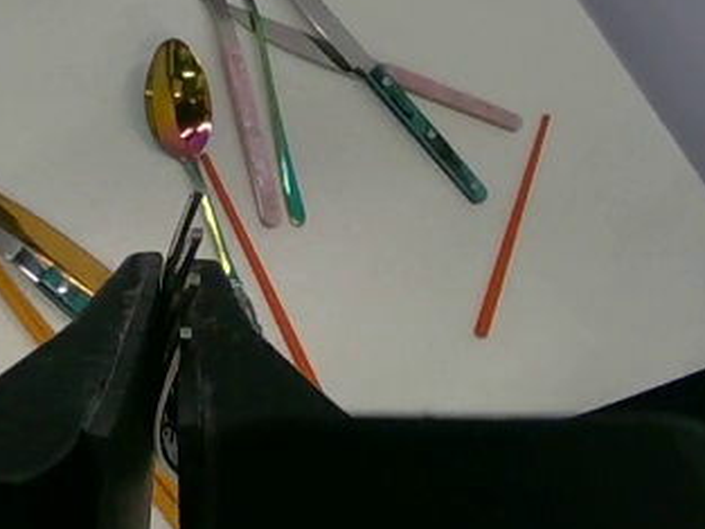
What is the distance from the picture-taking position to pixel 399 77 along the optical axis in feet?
1.94

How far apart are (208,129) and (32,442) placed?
0.43 metres

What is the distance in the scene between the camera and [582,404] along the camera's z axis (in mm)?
610

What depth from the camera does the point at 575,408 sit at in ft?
1.99

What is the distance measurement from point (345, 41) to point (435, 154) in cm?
9.5

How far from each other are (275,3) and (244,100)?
8.1cm

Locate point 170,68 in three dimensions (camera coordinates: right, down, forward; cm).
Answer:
(-10.0, -10.8, 46.9)

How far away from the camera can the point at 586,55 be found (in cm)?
70.8

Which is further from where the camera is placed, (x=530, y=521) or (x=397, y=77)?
(x=397, y=77)

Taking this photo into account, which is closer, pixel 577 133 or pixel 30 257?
pixel 30 257

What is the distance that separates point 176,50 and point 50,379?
0.41 metres

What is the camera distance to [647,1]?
2.447 feet

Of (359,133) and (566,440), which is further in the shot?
(359,133)

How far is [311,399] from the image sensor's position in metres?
0.09

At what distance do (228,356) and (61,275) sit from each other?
360 millimetres

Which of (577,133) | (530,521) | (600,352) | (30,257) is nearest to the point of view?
(530,521)

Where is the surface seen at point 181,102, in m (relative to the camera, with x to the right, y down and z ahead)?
(-0.094, -0.089, 0.473)

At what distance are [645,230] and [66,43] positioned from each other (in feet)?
1.45

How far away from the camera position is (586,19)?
72.0 cm

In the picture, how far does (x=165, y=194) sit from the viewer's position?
0.48 m

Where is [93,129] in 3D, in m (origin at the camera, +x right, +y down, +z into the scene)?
(-0.143, -0.074, 0.468)

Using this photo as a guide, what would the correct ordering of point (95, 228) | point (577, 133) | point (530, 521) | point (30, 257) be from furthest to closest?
point (577, 133), point (95, 228), point (30, 257), point (530, 521)

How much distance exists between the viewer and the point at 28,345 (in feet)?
1.39
